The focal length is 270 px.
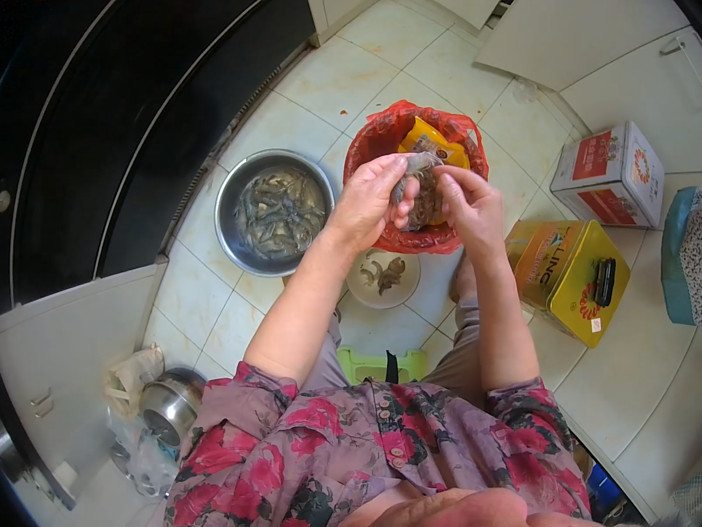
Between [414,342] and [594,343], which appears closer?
[594,343]

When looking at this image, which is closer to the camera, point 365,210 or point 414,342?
point 365,210

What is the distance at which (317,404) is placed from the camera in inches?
11.25

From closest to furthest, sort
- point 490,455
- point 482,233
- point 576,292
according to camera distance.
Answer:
point 490,455 < point 482,233 < point 576,292

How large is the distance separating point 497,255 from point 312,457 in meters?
0.294

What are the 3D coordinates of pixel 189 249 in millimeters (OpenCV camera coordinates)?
(-563, -51, 818)

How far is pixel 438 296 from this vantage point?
31.31 inches

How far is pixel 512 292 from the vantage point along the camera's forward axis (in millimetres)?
283

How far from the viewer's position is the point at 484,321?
316 mm

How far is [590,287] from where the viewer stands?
42.3 cm

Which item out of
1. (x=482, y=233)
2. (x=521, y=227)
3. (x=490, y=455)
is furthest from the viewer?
(x=521, y=227)

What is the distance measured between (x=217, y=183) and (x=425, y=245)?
27.13 inches

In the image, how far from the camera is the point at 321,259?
0.950 feet

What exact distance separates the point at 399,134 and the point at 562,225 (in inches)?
17.56

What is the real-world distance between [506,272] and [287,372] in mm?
288

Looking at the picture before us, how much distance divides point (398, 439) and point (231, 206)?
726 mm

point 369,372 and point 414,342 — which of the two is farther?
point 414,342

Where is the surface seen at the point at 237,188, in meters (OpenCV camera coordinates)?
(-0.336, -0.221, 0.728)

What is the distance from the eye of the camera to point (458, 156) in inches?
18.03

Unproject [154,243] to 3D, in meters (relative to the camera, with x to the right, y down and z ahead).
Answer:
(-0.643, -0.071, 0.711)

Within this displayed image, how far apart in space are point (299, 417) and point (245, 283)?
0.666 m

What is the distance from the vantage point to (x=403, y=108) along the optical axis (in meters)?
0.457

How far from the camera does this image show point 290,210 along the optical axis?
76.0 cm
